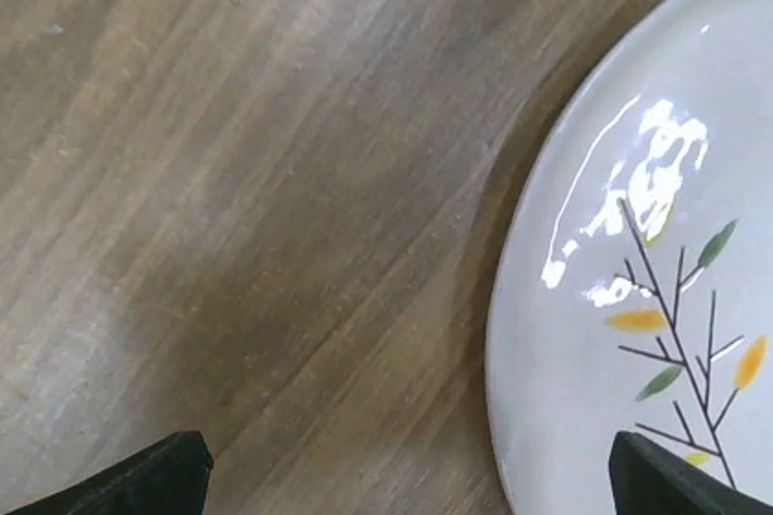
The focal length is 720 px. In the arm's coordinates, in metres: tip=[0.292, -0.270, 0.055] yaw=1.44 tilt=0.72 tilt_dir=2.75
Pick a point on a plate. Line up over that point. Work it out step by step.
Plate: pixel (761, 269)
Where the gripper would land: (380, 406)
Offset right in the image ≈ 0.099 m
Offset up in the image ≈ 0.034 m
Image right, in the arm's axes = (cos(yaw), sin(yaw)) = (cos(1.44), sin(1.44)) = (0.130, 0.991)
Image up, in the arm's axes = (-sin(yaw), cos(yaw)) = (-0.991, 0.130)
Move = offset right × image right + offset up × image up = 0.099 × (0.130, 0.991) + 0.034 × (-0.991, 0.130) = (-0.021, 0.103) m
Goal = tip + move = (0.292, -0.270) + (-0.021, 0.103) = (0.271, -0.167) m
Distance to move = √((-0.021)² + 0.103²) = 0.105 m
Lined up already (within 0.02 m)? 0.105 ≥ 0.02, so no
